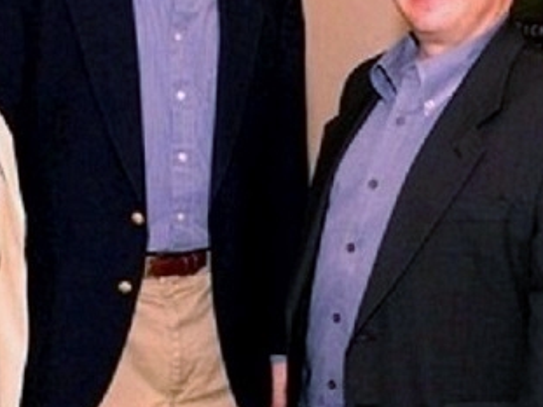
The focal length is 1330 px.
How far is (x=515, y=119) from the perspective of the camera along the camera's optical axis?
71.6 inches

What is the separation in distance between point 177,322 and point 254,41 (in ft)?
1.69

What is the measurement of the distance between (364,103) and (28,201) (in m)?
0.62

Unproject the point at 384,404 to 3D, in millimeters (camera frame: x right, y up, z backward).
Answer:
(159, -281, -1873)

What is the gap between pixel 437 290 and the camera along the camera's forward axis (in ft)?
5.98

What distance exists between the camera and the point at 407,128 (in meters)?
1.94

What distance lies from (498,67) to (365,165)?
9.7 inches

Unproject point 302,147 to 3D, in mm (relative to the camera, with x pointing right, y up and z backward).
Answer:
(59, 105, -2482)

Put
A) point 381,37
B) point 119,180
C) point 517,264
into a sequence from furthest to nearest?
point 381,37 > point 119,180 > point 517,264

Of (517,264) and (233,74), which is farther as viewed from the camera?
(233,74)

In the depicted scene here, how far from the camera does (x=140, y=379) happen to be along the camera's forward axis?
2335 millimetres

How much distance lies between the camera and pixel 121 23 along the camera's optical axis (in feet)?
7.41

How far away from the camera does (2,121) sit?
2091 millimetres

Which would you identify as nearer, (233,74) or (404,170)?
(404,170)

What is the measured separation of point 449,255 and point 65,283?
0.75m

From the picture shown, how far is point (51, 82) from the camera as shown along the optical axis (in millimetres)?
2252

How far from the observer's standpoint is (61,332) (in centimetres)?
227

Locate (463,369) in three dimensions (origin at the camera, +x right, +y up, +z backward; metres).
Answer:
(0.26, -0.23, -1.83)

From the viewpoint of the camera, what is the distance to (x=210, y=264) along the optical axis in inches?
92.3

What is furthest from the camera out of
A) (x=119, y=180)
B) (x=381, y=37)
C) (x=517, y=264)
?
(x=381, y=37)

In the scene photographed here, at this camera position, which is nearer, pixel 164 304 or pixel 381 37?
pixel 164 304

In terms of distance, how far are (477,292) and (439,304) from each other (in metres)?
0.05

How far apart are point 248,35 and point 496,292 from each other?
0.77 metres
